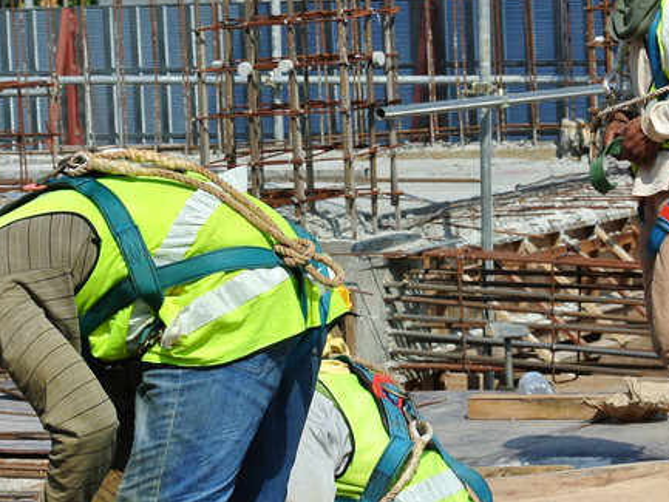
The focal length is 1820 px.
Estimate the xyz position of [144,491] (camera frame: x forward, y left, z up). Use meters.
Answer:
(3.46, 0.36, -0.46)

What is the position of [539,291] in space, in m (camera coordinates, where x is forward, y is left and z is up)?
(11.12, -1.26, -0.25)

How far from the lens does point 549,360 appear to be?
10016 millimetres

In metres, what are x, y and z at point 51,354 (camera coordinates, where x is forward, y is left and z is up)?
(3.26, 0.51, -0.19)

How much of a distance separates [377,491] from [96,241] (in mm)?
1043

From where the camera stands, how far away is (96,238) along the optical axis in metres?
3.39

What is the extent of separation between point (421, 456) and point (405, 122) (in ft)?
64.5

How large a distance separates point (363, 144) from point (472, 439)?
9529 millimetres

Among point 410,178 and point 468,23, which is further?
point 468,23

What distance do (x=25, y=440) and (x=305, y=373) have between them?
3.97 meters

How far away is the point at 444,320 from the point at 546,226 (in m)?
2.78

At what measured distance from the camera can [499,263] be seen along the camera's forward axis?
425 inches

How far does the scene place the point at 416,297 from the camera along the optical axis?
10423 mm

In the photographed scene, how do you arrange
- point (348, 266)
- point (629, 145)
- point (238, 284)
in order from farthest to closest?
point (348, 266)
point (629, 145)
point (238, 284)

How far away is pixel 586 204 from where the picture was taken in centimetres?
1393

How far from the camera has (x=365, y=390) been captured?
4197 millimetres

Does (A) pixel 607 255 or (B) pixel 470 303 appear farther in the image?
(A) pixel 607 255

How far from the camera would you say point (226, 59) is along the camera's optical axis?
12.9 metres

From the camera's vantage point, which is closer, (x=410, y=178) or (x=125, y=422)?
(x=125, y=422)

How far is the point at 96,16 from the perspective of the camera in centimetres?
2749

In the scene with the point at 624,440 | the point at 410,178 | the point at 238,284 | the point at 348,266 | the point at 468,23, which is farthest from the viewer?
the point at 468,23

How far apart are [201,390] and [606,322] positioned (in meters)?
6.68

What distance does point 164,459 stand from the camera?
3.44 meters
